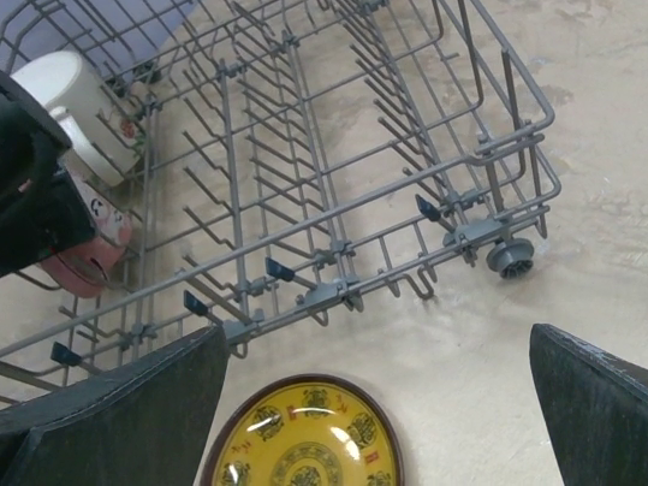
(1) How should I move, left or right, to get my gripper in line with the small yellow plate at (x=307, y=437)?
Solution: Left, as far as I can tell.
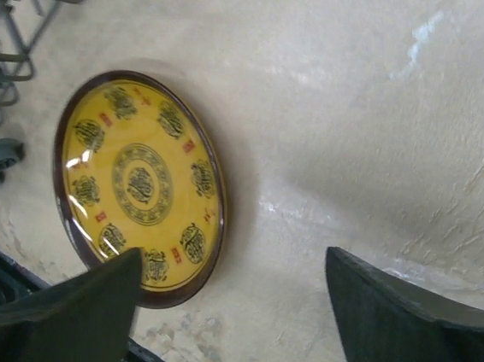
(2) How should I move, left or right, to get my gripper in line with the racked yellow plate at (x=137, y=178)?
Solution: Left, as far as I can tell.
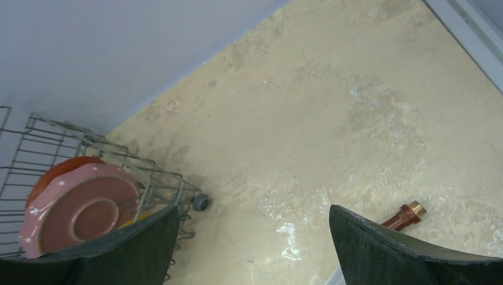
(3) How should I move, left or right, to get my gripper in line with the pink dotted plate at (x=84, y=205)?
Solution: Left, as far as I can tell.
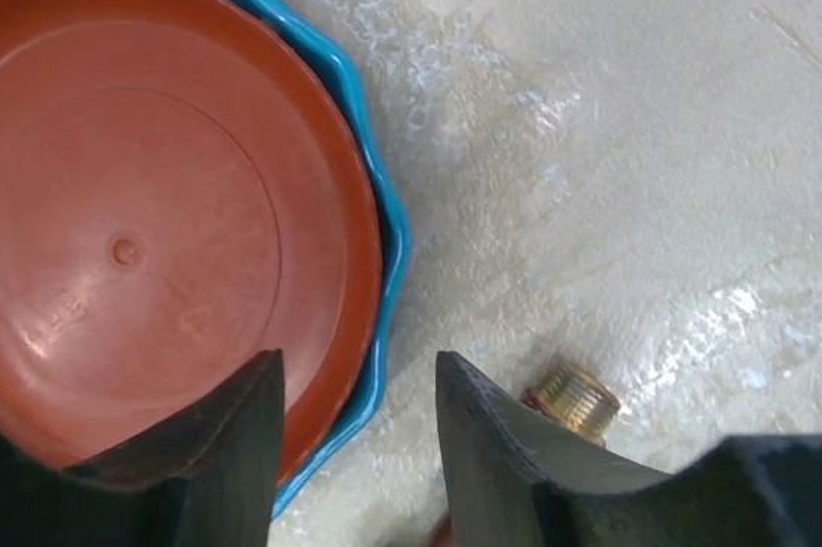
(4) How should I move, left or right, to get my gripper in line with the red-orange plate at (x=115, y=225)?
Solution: Left, as far as I can tell.
